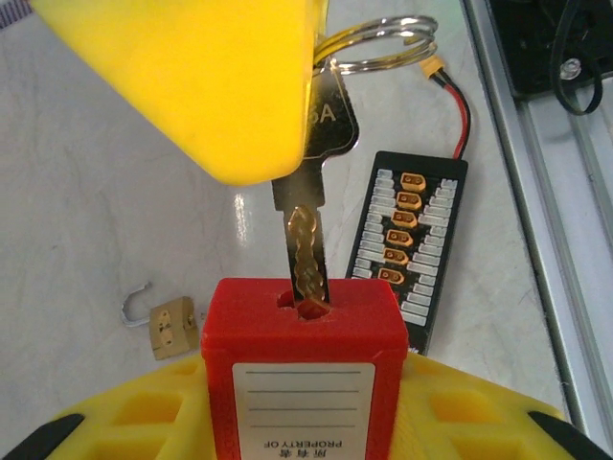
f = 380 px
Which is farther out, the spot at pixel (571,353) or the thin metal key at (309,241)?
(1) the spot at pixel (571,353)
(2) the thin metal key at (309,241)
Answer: (1) the spot at pixel (571,353)
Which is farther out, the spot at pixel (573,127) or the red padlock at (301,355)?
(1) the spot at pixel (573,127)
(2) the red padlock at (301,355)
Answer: (1) the spot at pixel (573,127)
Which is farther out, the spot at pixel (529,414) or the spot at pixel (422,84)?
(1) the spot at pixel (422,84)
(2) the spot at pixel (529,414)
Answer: (1) the spot at pixel (422,84)
